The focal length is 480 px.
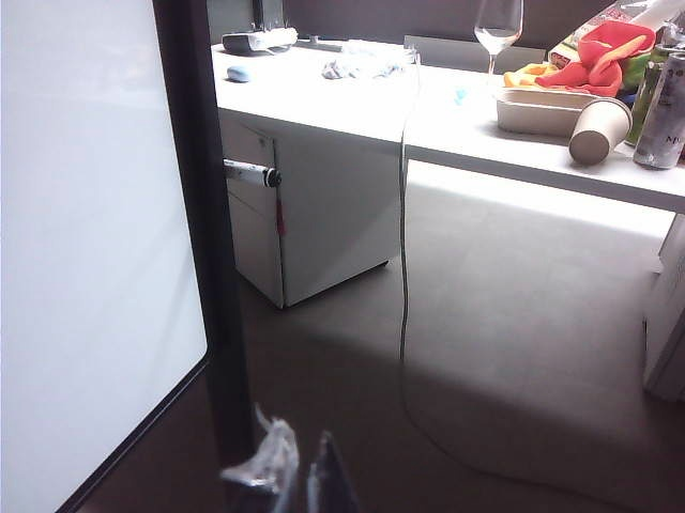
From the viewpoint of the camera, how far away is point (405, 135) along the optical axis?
783 millimetres

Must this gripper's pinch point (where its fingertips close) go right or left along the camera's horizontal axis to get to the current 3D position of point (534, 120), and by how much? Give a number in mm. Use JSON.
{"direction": "right", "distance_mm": 317}

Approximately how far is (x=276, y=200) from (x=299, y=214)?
103mm

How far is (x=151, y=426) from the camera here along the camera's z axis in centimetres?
41.6

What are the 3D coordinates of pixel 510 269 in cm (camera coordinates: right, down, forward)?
(58.7, 4.5, 180.2)

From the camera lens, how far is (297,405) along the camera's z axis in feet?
4.106

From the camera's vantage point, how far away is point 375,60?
1140 mm

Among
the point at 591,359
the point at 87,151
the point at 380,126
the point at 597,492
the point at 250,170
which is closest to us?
the point at 87,151

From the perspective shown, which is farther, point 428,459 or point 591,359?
point 591,359

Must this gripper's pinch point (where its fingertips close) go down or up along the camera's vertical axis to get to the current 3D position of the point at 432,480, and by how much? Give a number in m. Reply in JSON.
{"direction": "down", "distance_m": 0.457}

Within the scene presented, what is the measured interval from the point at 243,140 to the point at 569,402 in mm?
1106

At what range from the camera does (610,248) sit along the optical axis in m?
1.944

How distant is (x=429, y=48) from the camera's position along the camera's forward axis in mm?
1410

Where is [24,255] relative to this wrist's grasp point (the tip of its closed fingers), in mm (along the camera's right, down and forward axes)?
(-172, -39, 175)

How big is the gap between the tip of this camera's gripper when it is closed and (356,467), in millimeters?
1103

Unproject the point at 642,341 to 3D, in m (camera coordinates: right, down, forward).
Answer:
(0.884, 0.255, 1.483)

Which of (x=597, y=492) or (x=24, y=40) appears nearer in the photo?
(x=24, y=40)

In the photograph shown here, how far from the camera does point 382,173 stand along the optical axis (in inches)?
62.71

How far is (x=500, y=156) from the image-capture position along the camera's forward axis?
72.6cm

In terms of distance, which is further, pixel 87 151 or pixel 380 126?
pixel 380 126

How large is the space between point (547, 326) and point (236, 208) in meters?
1.040

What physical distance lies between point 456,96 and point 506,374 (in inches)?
30.47

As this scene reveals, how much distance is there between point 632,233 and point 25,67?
7.381 ft

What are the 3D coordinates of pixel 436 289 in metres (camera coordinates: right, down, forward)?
(0.294, 0.109, 1.690)

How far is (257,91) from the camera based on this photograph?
1018 millimetres

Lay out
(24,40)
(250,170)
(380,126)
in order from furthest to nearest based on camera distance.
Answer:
(380,126), (250,170), (24,40)

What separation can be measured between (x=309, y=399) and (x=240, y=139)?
2.354ft
